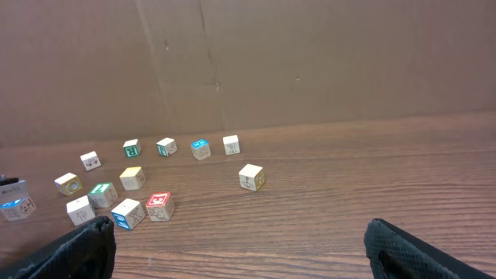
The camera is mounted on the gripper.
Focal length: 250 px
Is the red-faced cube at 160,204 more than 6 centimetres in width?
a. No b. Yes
a
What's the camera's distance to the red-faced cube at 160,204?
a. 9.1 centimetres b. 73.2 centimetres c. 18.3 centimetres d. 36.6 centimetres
d
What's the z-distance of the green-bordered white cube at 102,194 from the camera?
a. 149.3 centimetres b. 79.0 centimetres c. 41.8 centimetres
c
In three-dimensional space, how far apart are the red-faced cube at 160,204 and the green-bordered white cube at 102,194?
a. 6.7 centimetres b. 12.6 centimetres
b
